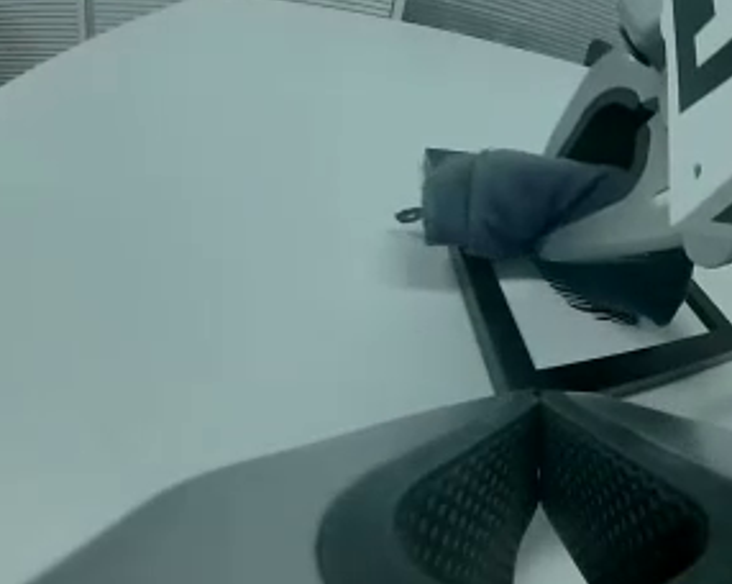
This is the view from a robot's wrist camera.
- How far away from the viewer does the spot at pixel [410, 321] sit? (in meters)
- 0.175 m
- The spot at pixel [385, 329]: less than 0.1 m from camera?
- No
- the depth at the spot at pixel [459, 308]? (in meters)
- 0.182 m
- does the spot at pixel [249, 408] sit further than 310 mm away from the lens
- No
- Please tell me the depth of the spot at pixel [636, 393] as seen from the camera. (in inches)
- 6.0 in
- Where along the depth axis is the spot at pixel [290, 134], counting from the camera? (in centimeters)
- 29.0 cm
